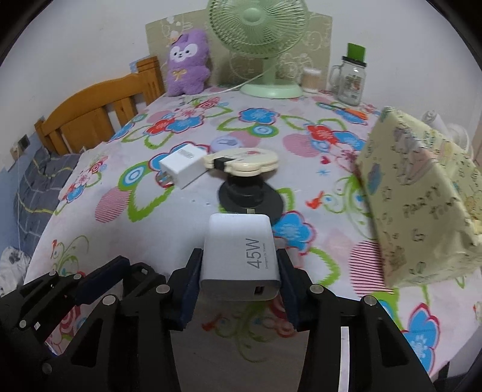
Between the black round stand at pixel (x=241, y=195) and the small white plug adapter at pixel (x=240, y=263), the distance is 79 mm.
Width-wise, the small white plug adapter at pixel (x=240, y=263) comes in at 43 mm.
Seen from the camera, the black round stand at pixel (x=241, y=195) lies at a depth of 168 mm.
